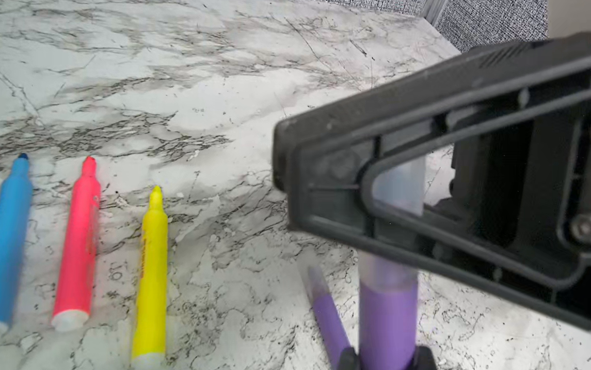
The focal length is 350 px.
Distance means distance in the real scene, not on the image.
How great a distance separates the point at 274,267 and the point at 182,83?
218 mm

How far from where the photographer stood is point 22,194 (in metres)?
0.267

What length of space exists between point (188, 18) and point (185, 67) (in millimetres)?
105

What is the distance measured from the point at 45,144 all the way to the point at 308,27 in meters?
0.379

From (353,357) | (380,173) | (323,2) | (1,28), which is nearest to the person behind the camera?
(380,173)

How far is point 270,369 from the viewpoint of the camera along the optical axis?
228 mm

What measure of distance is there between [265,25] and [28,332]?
16.65 inches

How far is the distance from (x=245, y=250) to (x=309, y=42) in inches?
13.91

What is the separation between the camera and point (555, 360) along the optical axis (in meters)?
0.264

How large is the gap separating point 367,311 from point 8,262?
229 mm

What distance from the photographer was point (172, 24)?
46.0 centimetres

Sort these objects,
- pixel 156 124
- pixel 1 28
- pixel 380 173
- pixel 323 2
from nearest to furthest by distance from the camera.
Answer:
pixel 380 173
pixel 156 124
pixel 1 28
pixel 323 2

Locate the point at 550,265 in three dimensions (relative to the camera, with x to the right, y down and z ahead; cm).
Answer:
(6.2, 1.9, 7.3)

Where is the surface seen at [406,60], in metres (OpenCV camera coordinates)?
(0.198, -0.206, 0.577)

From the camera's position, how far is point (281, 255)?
0.281 m

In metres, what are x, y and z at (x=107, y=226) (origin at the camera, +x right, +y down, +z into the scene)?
(-0.121, 0.026, 0.275)

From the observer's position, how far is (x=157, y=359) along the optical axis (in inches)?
8.87

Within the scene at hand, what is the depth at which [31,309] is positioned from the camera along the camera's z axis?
236 mm

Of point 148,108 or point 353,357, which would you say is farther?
point 148,108

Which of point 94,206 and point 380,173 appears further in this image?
point 94,206

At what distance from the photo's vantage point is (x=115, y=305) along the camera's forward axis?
243 mm

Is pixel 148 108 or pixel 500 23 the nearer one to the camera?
pixel 148 108

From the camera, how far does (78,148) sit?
12.31 inches
